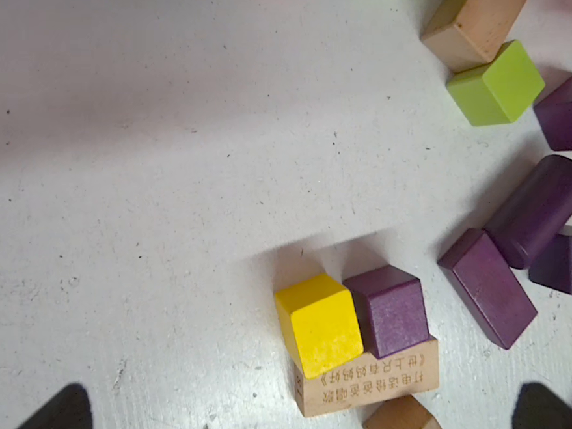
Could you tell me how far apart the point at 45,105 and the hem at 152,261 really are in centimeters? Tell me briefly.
I don't see the hem anywhere in the frame.

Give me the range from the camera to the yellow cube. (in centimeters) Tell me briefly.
The estimated depth of the yellow cube from the camera is 19.4 cm.

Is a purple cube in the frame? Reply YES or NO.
YES.

